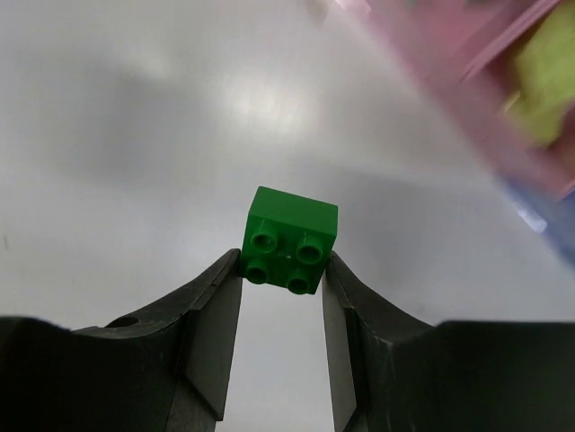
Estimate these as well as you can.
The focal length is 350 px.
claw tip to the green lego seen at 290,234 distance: 3 centimetres.
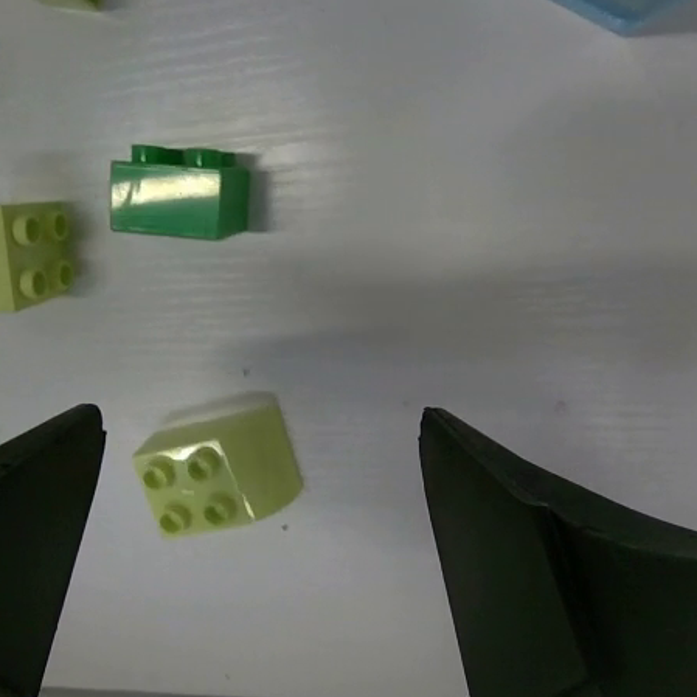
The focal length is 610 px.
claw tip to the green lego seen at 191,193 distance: 6 centimetres.
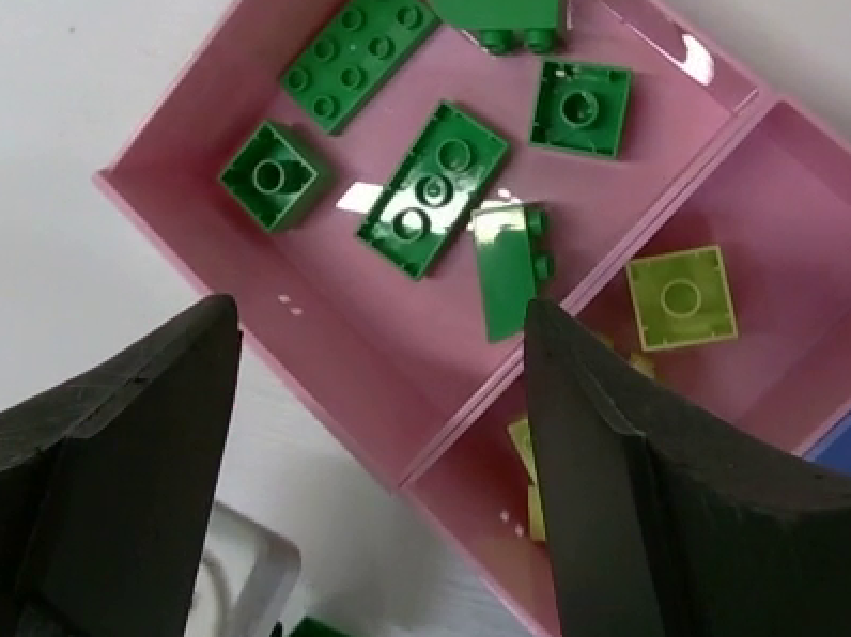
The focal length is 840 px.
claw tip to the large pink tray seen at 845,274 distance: 21 centimetres.
